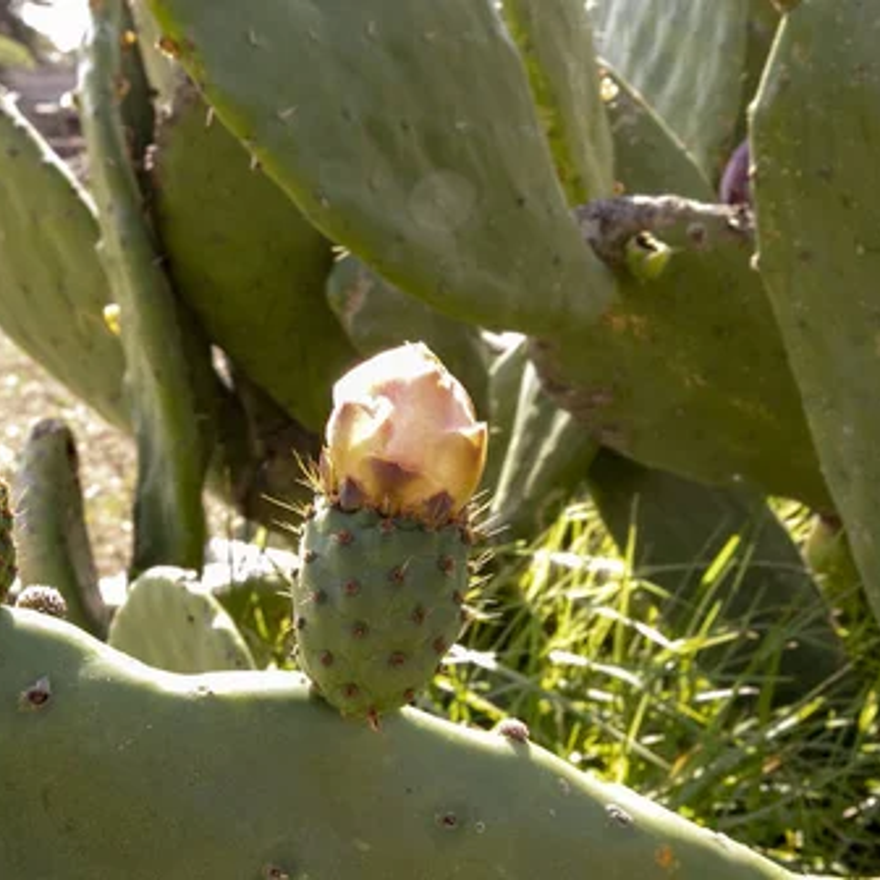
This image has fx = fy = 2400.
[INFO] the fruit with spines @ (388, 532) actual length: 3.7 inches
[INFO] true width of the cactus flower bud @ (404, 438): 1.5 inches
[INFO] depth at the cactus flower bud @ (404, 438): 23.1 inches
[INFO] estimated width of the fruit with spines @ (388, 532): 1.6 inches
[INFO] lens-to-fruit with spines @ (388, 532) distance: 23.5 inches
